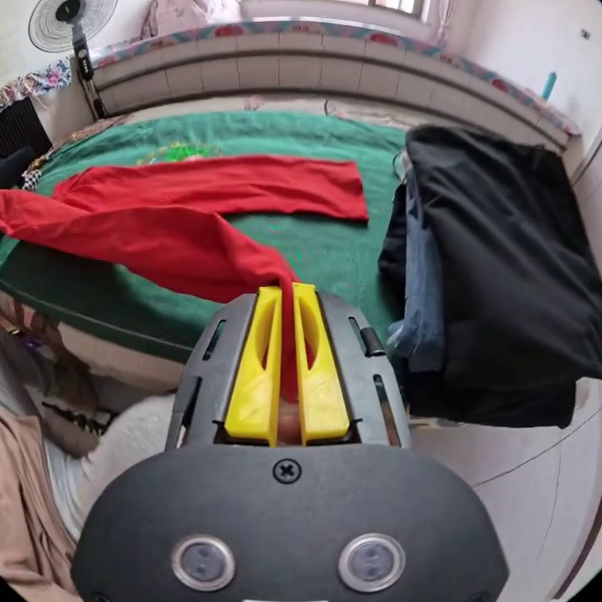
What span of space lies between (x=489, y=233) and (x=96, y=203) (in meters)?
0.87

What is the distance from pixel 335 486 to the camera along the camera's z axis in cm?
4.4

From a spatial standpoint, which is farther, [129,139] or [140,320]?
[129,139]

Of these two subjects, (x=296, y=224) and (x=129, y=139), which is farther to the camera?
(x=129, y=139)

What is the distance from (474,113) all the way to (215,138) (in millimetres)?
1945

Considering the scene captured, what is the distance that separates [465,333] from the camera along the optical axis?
0.22 meters

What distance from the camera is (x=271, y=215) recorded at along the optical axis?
46.0 centimetres

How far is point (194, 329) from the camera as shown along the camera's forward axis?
0.34 m

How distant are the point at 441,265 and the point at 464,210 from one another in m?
0.09

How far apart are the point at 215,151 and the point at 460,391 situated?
2.557 feet

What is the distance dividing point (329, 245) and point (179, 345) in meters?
0.31

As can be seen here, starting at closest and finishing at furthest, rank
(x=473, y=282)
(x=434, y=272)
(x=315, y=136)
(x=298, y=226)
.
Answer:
(x=473, y=282) < (x=434, y=272) < (x=298, y=226) < (x=315, y=136)

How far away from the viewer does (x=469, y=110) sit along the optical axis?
117.1cm

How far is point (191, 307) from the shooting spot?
35.6 centimetres

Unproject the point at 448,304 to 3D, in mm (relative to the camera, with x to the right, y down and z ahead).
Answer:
(177, 5, 253)

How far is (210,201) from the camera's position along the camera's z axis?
0.47m

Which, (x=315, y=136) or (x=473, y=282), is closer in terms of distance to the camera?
(x=473, y=282)

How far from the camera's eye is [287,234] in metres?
0.44

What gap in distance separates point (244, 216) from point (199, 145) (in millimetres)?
399

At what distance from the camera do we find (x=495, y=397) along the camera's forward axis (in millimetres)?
219

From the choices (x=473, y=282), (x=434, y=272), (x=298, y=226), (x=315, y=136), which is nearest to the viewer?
(x=473, y=282)

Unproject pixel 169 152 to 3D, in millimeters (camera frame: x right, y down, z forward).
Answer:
(-416, -471, 597)

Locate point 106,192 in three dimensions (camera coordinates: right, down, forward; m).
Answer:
(-0.554, -0.306, 0.497)
